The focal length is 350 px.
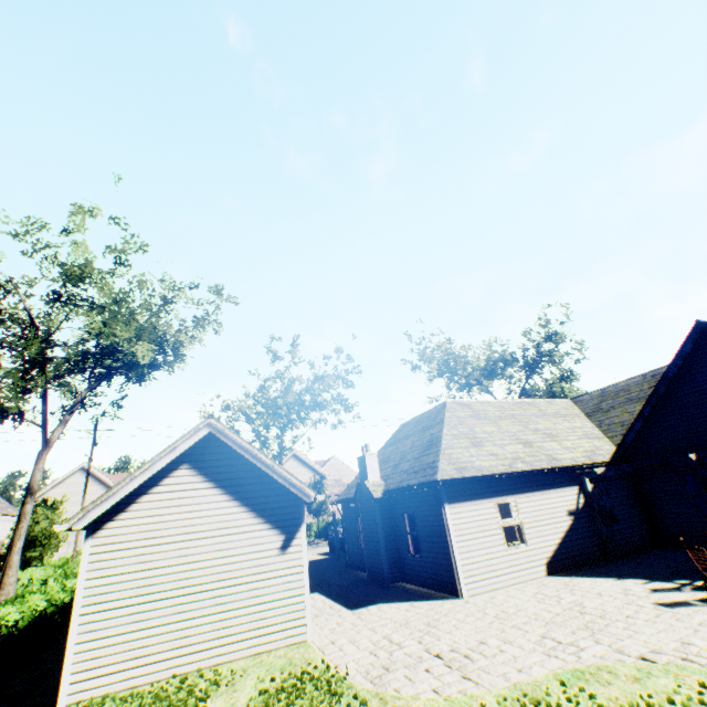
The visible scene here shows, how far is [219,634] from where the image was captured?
27.6 ft

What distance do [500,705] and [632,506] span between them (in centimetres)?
1386

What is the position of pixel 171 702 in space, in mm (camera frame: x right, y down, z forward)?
(-3368, 6459, 6551)

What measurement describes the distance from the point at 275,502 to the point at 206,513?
1824 millimetres

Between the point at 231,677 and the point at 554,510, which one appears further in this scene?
the point at 554,510

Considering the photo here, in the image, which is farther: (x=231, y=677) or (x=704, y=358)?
(x=704, y=358)

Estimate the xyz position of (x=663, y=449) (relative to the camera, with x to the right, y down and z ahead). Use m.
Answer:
(12.82, 3.95, 14.62)

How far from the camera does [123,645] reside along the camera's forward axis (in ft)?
25.4

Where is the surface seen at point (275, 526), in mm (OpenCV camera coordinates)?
(-2155, 4784, 9781)

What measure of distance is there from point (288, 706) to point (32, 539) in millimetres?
28086

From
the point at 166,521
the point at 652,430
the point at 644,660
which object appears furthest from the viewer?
the point at 652,430

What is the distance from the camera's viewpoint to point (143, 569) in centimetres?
839

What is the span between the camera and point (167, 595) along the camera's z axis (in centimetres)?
835

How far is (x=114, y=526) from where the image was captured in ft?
28.0

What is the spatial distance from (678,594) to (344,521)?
14.7 metres

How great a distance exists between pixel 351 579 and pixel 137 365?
833 inches

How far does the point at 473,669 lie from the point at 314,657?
354 centimetres

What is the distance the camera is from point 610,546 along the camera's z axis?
1344 cm

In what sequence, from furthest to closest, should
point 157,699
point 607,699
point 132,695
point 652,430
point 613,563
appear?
point 652,430 > point 613,563 > point 132,695 > point 157,699 > point 607,699

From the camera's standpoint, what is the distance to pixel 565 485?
14109mm

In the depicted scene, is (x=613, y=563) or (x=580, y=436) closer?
(x=613, y=563)

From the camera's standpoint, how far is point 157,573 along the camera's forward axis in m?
8.45

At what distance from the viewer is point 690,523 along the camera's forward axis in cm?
1370
